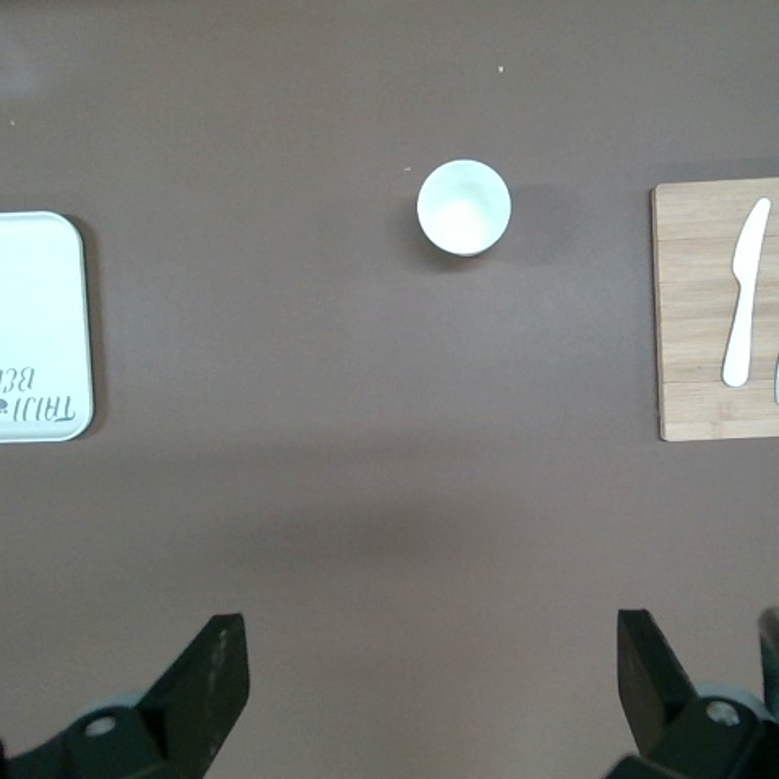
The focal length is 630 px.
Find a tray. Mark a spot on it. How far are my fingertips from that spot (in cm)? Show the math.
Where the fingertips would meet: at (431, 620), depth: about 16.4 cm
Tray: at (15, 310), depth: about 60.5 cm
Ahead = object depth - fingertip depth = 60.5 - 16.4 = 44.1 cm
Right of the fingertips: about -43.4 cm
Down from the fingertips: about -13.9 cm
Distance = sqrt(ahead^2 + right^2 + down^2) = sqrt(44.1^2 + (-43.4)^2 + (-13.9)^2) = 63.4 cm
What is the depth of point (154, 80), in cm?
59.4
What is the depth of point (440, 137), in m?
0.59
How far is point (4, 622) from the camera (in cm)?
62.7
